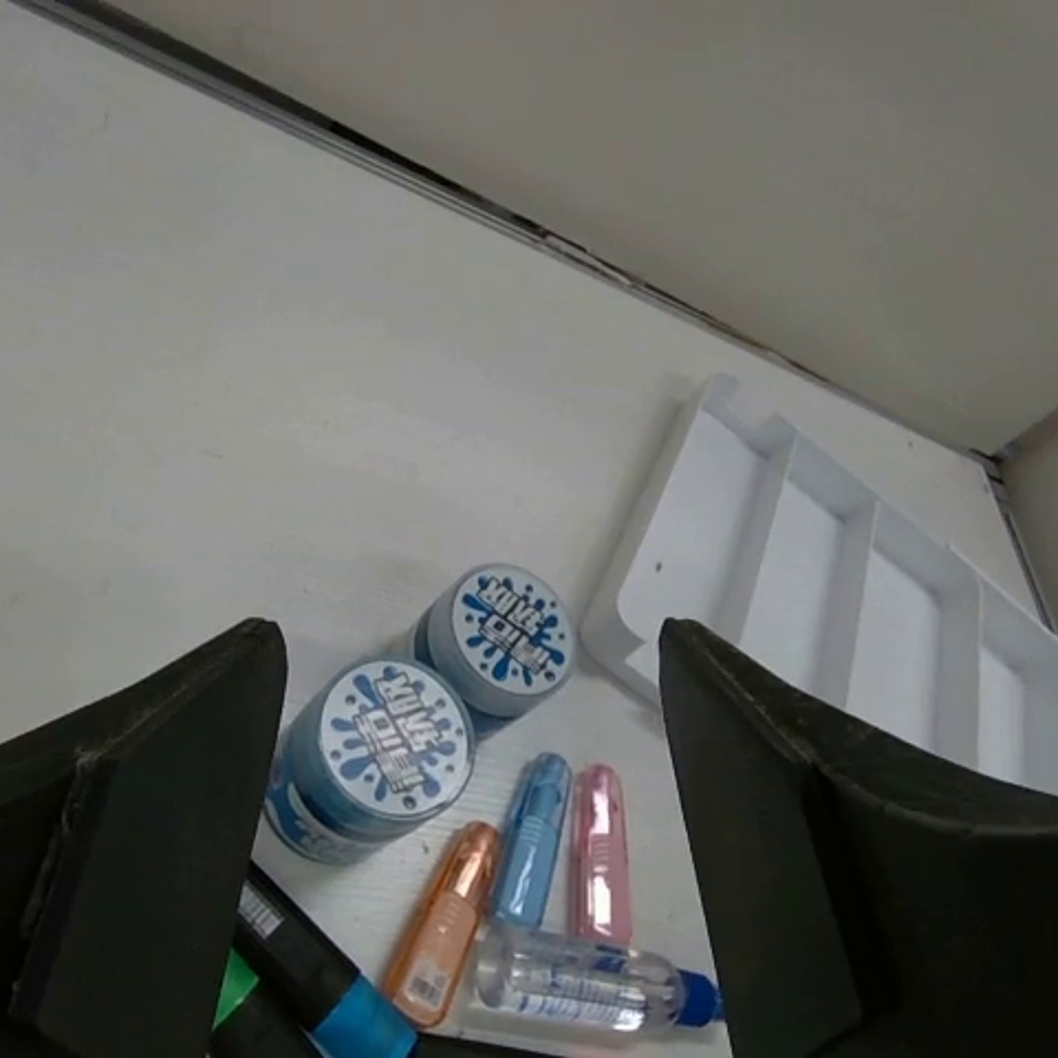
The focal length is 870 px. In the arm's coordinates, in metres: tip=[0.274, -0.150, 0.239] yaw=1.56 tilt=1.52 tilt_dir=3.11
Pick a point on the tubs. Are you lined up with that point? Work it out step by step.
Tubs: pixel (382, 752)
Where the gripper would land, going straight down: (183, 911)
Error right in the picture ≈ 0.046 m
Error up in the picture ≈ 0.046 m
Picture right, in the arm's axes = (cos(yaw), sin(yaw)) = (cos(1.56), sin(1.56)) = (0.011, 1.000)
Picture up, in the arm's axes = (-sin(yaw), cos(yaw)) = (-1.000, 0.011)
Move = error right * picture right + error up * picture up = 0.046 * (0.011, 1.000) + 0.046 * (-1.000, 0.011) = (-0.045, 0.047) m
New position = tip + move = (0.274, -0.150) + (-0.045, 0.047) = (0.229, -0.103) m
Length of the move = sqrt((-0.045)^2 + 0.047^2) = 0.065 m
Lined up (within 0.02 m)? 0.065 >= 0.02, so no
